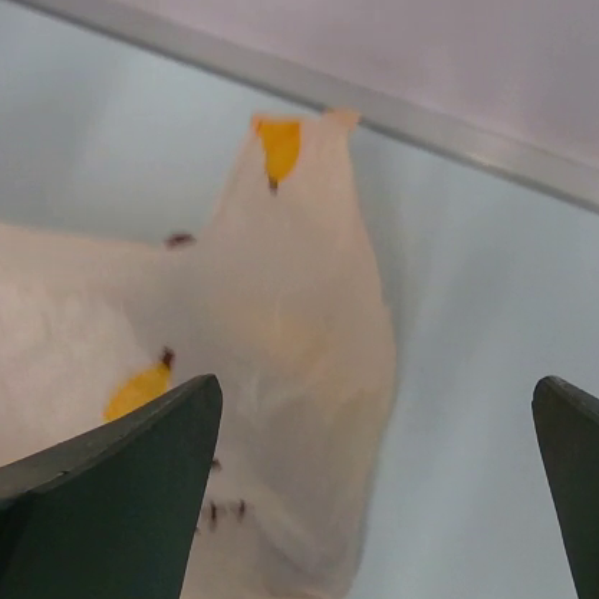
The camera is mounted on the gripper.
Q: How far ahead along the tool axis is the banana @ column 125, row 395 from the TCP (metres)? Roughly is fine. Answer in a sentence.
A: I'd say 0.07 meters.
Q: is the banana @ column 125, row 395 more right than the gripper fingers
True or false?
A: False.
